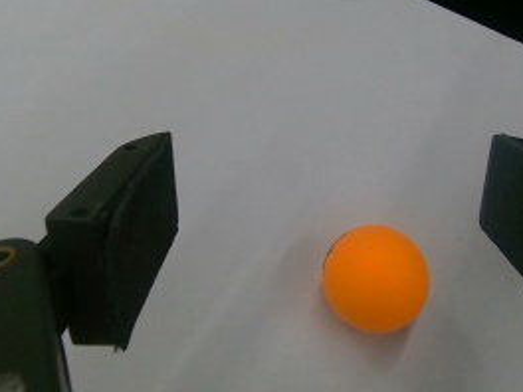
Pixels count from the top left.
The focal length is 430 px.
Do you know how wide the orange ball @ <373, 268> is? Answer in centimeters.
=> 3.8 centimeters
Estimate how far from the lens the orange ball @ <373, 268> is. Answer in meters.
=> 0.151 meters
